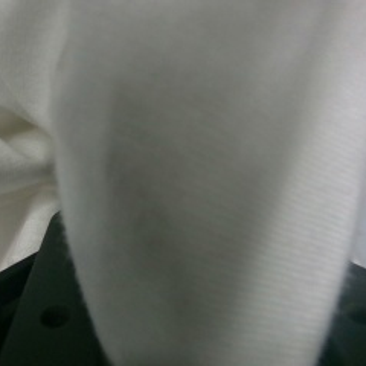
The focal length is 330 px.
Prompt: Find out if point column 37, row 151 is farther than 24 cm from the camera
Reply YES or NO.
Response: NO

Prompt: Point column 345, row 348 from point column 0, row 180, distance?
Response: Estimated: 10.2 cm.

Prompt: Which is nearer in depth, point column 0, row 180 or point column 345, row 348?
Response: point column 345, row 348

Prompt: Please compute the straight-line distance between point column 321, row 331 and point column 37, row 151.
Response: The distance is about 9.4 cm.

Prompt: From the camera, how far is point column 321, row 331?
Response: I'd say 5.9 cm.

